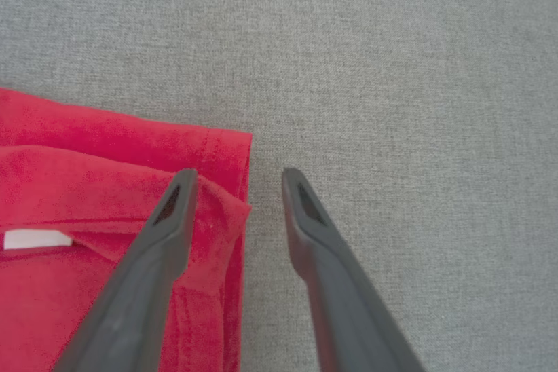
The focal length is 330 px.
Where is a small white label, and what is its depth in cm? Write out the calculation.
Location: (36, 239)
Edge pixels: (3, 240), (68, 236)
Span in the image = sqrt((68 - 3)^2 + (240 - 236)^2) = 65 px
Physical span: about 2.5 cm
Distance = focal length * physical span / span in the image = 330 * 2.5 / 65 = 12.7 cm
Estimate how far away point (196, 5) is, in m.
0.163
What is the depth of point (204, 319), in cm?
13.0
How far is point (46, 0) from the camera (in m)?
0.153
